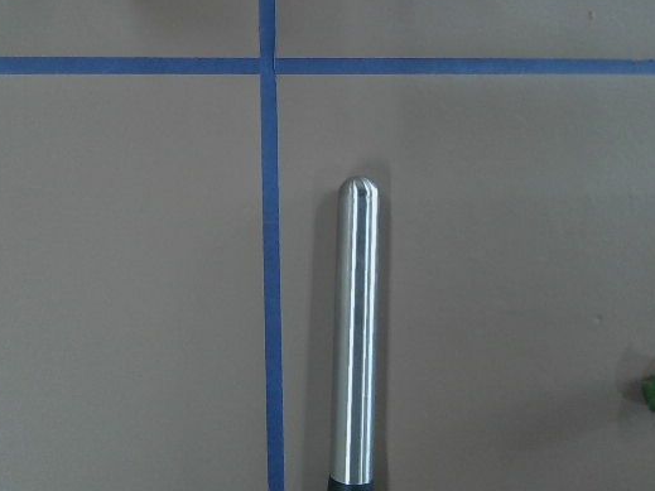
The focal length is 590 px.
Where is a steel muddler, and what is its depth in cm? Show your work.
Position in the image: (355, 326)
Edge pixels: (336, 333), (376, 335)
Apparent span = √((376 − 336)² + (335 − 333)²) = 40 px
Physical span ≈ 2.4 cm
Depth = focal length × physical span / apparent span = 590 × 2.4 / 40 = 35.4 cm
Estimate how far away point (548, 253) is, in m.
0.364
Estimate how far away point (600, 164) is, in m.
0.367
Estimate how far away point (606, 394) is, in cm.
36.7
